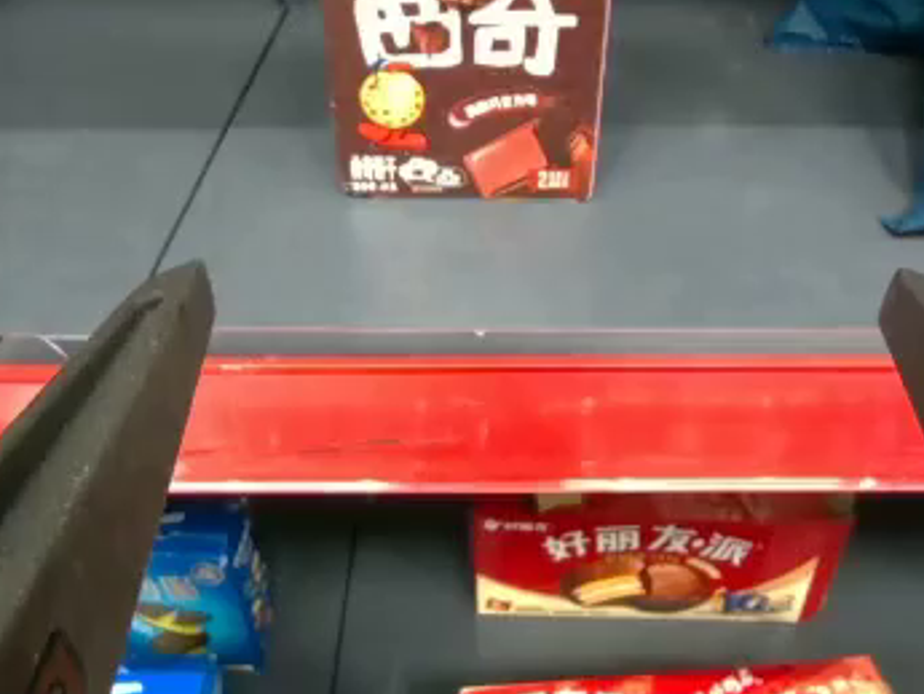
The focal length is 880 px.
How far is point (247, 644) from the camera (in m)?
0.596
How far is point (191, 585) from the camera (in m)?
0.556
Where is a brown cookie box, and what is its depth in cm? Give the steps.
Pixel: (462, 14)
Opposite edges: (325, 20), (609, 20)
Size in the image = 609 - 325 = 284 px
Actual size ~ 9.2 cm
Distance = focal length * actual size / size in the image = 880 * 9.2 / 284 = 28.5 cm
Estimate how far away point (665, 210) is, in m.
0.315
